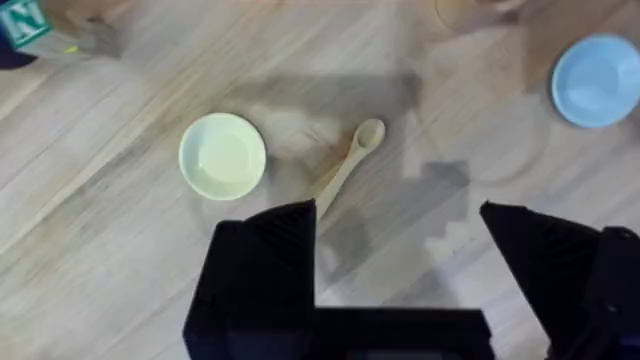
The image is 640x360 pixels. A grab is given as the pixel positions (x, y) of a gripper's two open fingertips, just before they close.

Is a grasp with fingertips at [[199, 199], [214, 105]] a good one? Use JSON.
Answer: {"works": true}

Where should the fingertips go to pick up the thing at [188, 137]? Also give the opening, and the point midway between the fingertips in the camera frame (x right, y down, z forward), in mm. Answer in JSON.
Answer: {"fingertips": [[212, 109], [238, 202]], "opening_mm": 90, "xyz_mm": [-86, -25, 342]}

